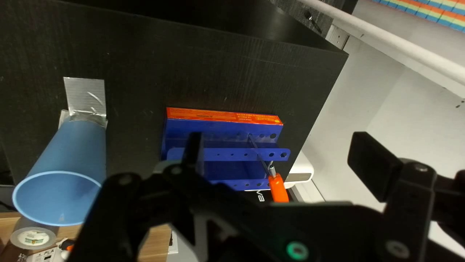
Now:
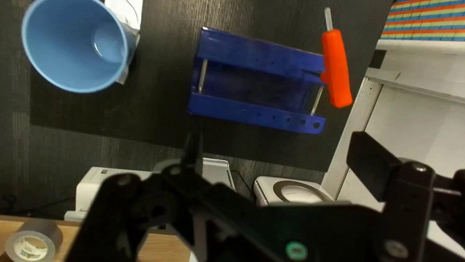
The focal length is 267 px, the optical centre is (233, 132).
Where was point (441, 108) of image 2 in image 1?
[396, 72]
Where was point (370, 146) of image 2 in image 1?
on the gripper
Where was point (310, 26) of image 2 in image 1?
[270, 100]
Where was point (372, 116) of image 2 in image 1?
hidden
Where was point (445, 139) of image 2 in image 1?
[394, 102]
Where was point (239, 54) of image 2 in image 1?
hidden
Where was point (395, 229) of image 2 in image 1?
on the gripper
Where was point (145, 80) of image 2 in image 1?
[116, 153]
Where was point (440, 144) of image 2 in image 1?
[389, 106]
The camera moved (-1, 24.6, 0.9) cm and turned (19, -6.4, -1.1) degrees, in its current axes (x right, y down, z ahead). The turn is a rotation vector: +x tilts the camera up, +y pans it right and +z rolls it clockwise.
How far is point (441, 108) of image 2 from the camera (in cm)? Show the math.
Match in image 1: (396, 72)
Lens distortion: small
Corrected for the turn = (396, 72) rotated by (-19, 6.4, 1.1) degrees = (437, 164)
Parallax in y = 164 − 108 = 56 px
Pixels from centre = 164 − 132 = 32 px
Depth = (focal length × move down − pixels from centre × move ahead) ÷ parallax = (267 × 24.6 − 32 × 0.9) ÷ 56 = (6568.2 − 28.8) ÷ 56 = 6539.4 ÷ 56 = 116.8 cm
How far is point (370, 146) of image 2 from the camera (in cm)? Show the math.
Match in image 1: it moves with the camera, so can't triangulate
Depth by eye ≈ 14.0 cm
